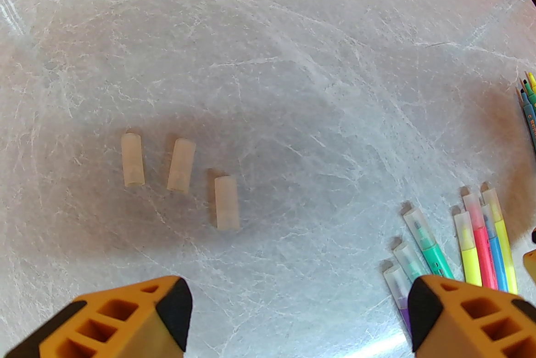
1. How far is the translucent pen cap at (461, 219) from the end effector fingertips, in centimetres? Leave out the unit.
22.5
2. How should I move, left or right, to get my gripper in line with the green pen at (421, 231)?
right
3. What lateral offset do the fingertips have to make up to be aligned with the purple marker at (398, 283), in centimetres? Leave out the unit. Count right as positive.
9.1
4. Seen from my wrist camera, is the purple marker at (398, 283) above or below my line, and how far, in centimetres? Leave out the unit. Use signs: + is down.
11.5
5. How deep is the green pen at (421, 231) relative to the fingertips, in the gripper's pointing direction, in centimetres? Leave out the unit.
10.1
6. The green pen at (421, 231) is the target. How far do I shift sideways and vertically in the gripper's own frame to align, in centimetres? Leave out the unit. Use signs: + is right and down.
[11.4, 8.8]
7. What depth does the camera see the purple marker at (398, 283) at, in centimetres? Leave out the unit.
21.1
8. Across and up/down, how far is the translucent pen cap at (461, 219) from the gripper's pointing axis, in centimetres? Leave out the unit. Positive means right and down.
[16.7, 9.7]
